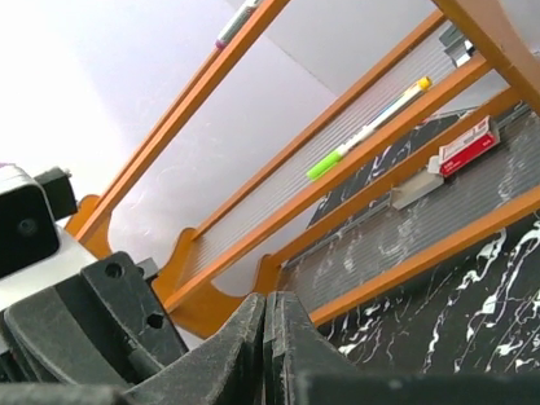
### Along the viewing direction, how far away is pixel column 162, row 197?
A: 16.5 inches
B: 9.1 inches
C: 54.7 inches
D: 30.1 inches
D: 30.1 inches

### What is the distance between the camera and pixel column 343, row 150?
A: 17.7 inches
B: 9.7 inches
A: 17.7 inches

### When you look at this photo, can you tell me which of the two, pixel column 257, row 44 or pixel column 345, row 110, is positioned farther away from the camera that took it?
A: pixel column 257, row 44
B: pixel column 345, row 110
A: pixel column 257, row 44

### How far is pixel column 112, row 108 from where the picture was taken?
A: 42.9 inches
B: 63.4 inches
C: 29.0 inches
C: 29.0 inches

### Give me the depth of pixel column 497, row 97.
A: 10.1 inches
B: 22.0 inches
B: 22.0 inches

